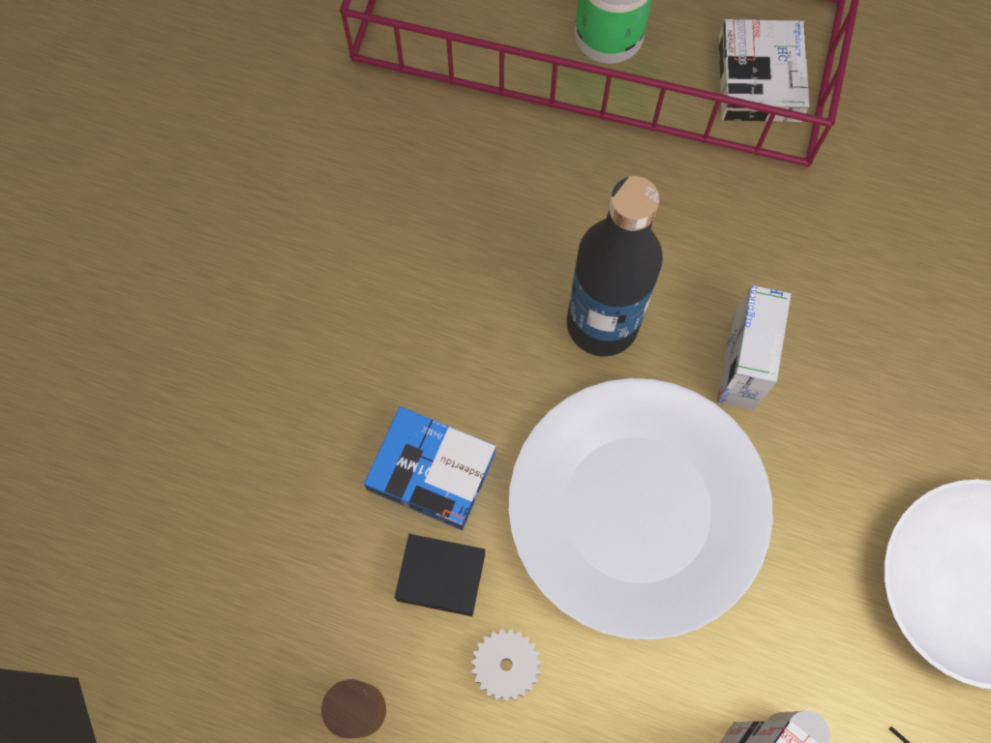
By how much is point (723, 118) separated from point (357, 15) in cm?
32.3

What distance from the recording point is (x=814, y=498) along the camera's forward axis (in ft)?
2.942

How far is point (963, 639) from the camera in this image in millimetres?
860

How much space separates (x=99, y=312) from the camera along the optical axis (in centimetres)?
94.4

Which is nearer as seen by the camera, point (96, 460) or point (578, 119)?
point (96, 460)

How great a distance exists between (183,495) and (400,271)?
25.1 centimetres

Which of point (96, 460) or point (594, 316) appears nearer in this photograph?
point (594, 316)

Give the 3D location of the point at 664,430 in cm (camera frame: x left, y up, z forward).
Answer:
(-13.3, -4.6, 90.5)

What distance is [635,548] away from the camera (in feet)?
2.892

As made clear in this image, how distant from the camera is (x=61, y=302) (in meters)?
0.946

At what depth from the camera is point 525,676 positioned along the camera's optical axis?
32.97 inches

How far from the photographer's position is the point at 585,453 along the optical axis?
2.962ft

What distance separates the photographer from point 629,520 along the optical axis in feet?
2.912

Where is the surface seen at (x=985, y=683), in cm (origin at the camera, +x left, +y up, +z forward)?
(-35.1, -22.4, 82.1)

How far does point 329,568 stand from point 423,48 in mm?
463

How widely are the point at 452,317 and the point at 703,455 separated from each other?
23.1 cm

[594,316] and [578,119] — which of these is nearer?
[594,316]
